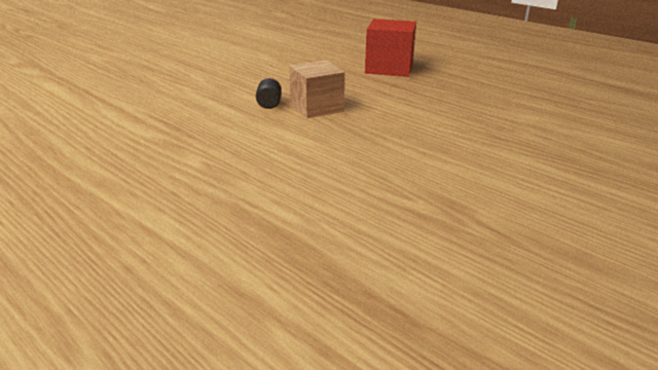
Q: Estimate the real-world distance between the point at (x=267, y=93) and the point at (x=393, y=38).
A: ~17.3cm
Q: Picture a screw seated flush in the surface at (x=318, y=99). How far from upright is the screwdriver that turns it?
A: ~90°
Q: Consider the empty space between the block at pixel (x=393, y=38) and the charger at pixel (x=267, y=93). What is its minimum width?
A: ~12.2cm
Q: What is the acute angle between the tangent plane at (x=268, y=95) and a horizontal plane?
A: ~90°
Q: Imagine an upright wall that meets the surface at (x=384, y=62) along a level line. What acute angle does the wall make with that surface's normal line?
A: ~90°
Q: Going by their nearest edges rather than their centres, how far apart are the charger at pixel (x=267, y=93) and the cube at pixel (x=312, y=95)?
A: ~0.9cm
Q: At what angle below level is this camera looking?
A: ~30°
